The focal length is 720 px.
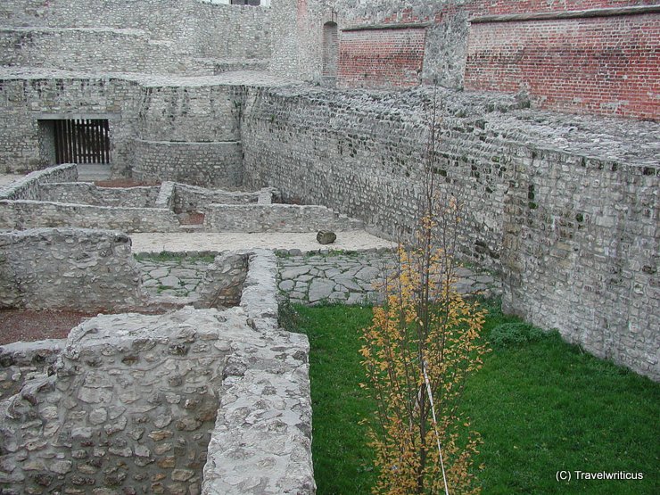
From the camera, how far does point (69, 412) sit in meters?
5.32

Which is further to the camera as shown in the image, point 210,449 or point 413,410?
point 413,410

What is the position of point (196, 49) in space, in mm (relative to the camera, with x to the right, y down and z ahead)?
(-5205, -7730, 27922)

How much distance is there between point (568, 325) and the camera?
8.67 m

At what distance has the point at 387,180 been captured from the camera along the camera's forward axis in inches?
566

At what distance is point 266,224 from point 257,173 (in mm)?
5508

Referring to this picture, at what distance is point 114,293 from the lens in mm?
9211

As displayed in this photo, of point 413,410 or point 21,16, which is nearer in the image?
point 413,410

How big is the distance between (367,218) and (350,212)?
777 mm

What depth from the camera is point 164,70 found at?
2672 cm

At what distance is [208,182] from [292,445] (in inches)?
717

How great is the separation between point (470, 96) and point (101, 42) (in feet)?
57.0

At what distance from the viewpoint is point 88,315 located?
908 cm

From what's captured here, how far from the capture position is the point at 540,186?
29.8 ft

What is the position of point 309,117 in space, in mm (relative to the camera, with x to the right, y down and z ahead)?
(-495, -3212, 17641)

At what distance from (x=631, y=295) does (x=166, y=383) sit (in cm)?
506

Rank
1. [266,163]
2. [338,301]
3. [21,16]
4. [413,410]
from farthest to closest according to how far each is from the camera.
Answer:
[21,16] → [266,163] → [338,301] → [413,410]

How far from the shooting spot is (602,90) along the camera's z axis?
1057 cm

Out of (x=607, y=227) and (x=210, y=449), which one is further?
(x=607, y=227)

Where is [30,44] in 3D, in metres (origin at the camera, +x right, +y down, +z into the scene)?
(-10.60, -7.21, 25.34)

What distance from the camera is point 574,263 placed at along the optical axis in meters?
8.54

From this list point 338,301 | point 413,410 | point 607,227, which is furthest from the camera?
point 338,301

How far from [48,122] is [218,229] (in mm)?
10357
